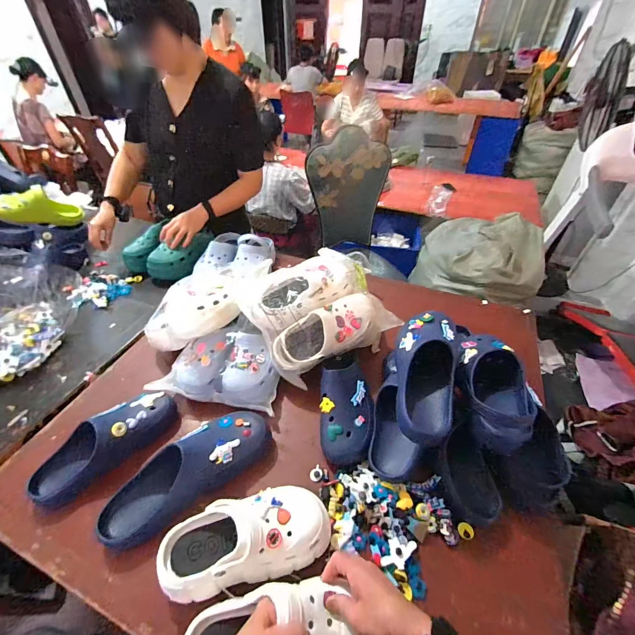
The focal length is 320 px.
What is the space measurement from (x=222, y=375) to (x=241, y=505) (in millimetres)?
273

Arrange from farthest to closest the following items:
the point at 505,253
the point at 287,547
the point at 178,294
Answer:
1. the point at 505,253
2. the point at 178,294
3. the point at 287,547

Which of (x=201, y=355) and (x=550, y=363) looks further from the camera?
(x=550, y=363)

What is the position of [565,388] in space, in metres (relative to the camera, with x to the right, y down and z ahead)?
(1.171, 0.336, 1.500)

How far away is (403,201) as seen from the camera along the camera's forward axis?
2.518m

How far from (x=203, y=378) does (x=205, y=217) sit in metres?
0.621

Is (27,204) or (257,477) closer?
(257,477)

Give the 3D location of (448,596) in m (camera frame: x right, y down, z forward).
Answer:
(0.197, 0.421, 0.479)

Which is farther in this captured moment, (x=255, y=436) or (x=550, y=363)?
(x=550, y=363)

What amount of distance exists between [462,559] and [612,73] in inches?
84.67

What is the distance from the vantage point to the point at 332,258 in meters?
0.780

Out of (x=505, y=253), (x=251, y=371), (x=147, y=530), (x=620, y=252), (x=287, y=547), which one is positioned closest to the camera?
(x=287, y=547)

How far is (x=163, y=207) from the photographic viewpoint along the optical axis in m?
1.190

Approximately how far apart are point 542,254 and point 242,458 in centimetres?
158.6

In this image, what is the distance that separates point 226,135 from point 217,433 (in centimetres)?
95.2

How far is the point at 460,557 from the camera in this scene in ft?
1.672

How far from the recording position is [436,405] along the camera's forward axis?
0.529m

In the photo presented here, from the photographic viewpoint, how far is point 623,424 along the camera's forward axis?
3.618 ft

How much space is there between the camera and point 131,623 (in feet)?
1.503

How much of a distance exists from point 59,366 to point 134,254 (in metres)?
0.406

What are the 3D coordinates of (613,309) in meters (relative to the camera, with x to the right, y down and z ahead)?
(1.812, -0.048, 1.941)

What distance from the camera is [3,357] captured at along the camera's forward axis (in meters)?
0.751

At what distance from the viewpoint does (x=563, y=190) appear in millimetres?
2109
